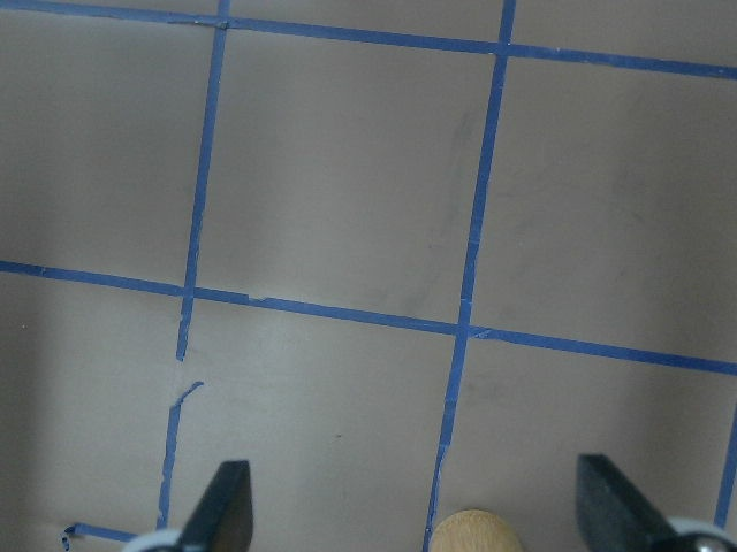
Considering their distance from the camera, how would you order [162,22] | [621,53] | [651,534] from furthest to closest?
[162,22] > [621,53] > [651,534]

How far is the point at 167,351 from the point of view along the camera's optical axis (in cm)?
48.5

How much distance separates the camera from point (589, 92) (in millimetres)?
437

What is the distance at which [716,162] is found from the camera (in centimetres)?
43.1

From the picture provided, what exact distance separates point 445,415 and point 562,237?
181 millimetres

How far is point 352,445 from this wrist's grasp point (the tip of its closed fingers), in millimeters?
327

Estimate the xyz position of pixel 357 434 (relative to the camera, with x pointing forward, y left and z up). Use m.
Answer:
(0.472, 0.012, -0.140)

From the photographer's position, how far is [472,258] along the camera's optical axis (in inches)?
17.87

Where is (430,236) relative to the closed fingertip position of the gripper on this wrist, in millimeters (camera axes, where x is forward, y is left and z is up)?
(296, -39, 92)

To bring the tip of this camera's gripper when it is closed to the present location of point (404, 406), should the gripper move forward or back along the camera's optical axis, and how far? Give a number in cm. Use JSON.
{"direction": "forward", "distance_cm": 30.7}

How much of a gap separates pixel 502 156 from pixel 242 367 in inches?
11.43

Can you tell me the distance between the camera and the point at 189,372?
48.4 centimetres

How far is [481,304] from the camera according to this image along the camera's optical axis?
1.494ft

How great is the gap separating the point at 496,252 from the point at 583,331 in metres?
0.098

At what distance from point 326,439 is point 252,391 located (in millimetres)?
79

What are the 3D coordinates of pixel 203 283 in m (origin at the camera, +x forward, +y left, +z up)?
(0.478, 0.149, -0.007)

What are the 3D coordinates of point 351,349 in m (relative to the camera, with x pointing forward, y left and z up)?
(0.468, 0.017, -0.064)

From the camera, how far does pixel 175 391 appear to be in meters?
0.486

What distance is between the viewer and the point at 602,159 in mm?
439

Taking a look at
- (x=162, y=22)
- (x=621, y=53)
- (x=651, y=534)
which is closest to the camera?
(x=651, y=534)

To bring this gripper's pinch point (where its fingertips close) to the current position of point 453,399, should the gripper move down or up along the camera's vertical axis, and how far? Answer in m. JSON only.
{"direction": "down", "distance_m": 0.049}

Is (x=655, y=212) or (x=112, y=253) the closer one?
(x=655, y=212)

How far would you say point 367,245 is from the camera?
18.17 inches

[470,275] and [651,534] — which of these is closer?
[651,534]

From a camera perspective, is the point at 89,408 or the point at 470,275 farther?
the point at 89,408

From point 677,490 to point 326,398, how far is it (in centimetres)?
30.7

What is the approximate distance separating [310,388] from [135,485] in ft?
0.628
